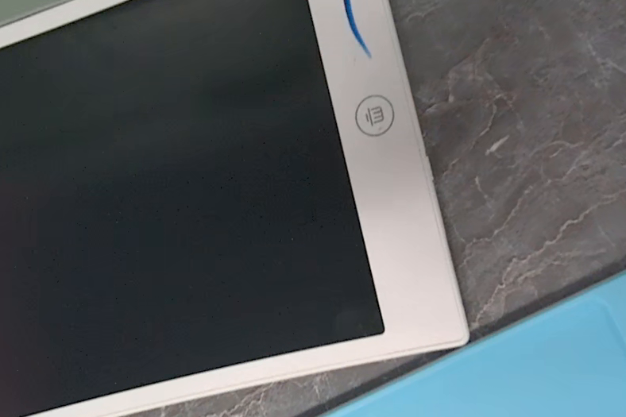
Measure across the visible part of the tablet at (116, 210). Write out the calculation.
Real size ≈ 15.4 cm
Edge pixels: (67, 0), (163, 405)
Size in the image = √((163 - 67)² + (405 - 0)²) = 416 px
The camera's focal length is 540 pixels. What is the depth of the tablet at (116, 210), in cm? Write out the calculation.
Depth = focal length · real size / size in the image = 540 · 15.4 / 416 = 20.0 cm
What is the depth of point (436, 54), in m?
0.189
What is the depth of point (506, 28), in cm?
18.5
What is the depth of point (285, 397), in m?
0.194
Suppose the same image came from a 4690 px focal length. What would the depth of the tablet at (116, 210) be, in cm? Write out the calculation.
Depth = focal length · real size / size in the image = 4690 · 15.4 / 416 = 173.6 cm
